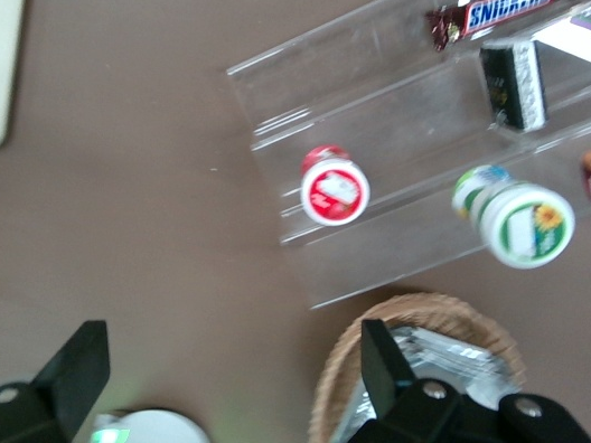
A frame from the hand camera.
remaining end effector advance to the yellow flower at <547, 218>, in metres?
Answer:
0.136 metres.
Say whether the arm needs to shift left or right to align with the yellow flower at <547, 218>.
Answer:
Right.
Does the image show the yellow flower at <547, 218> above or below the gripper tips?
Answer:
Above.
